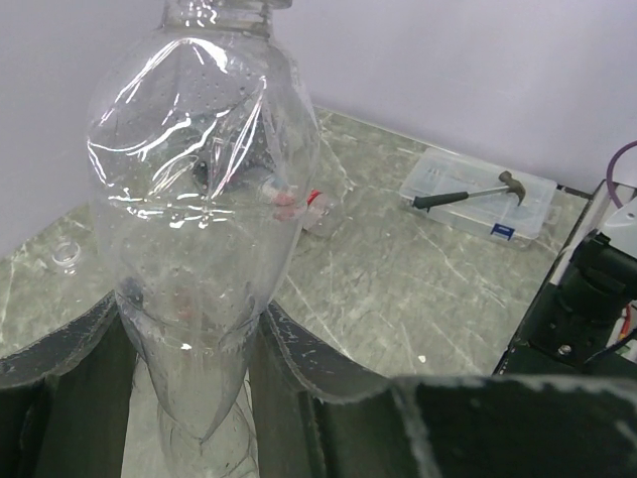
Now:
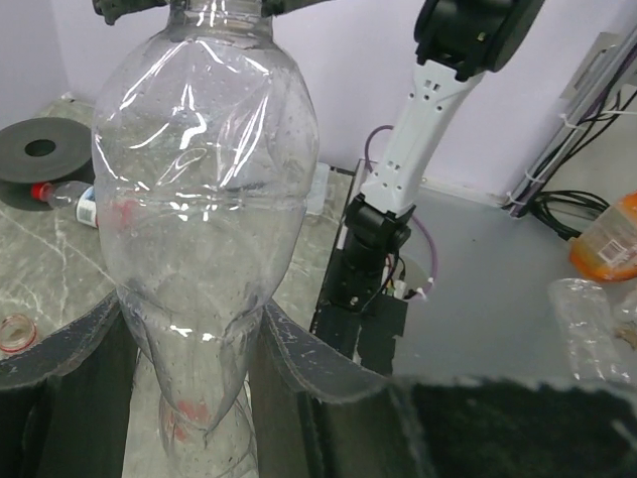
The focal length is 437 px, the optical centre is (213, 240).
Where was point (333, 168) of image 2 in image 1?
[560, 187]
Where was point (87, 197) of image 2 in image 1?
[271, 184]
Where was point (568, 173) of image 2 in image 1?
out of view
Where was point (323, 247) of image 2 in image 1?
[530, 278]
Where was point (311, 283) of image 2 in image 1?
[507, 317]
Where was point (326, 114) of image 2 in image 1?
[564, 120]
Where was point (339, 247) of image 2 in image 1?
[552, 282]
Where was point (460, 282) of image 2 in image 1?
out of view
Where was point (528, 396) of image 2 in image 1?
on the gripper
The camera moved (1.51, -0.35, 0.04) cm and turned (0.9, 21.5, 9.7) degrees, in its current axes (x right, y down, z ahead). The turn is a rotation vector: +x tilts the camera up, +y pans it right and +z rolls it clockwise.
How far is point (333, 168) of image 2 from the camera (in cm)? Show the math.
Same point in image 1: (560, 187)
Lens distortion: small
Corrected for the turn = (560, 187) rotated by (-0.9, -21.5, -9.7) degrees = (336, 168)
Disparity in x = 336 - 333 = 3 px, too small to triangulate
Depth by eye ≈ 90.9 cm
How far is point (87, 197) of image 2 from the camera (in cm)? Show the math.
Same point in image 1: (271, 184)
Lens distortion: small
Corrected for the turn = (271, 184) rotated by (-0.9, -21.5, -9.7) degrees = (95, 195)
Disparity in x = 95 - 87 = 8 px, too small to triangulate
Depth by eye ≈ 71.6 cm
